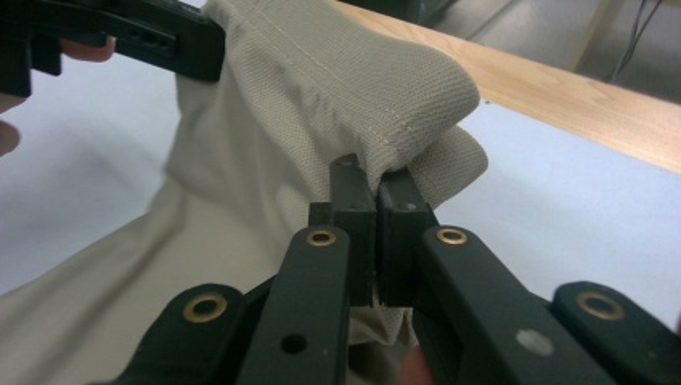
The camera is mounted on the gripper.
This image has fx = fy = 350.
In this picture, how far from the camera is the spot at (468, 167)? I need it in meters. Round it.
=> Approx. 0.12 meters
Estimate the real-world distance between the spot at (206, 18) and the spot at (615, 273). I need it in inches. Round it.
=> Approx. 8 inches
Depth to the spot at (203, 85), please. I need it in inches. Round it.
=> Approx. 6 inches
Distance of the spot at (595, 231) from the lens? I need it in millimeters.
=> Approx. 177 millimeters
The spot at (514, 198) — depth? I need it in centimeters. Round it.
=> Approx. 19 centimeters
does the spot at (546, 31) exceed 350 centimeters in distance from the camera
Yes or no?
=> No
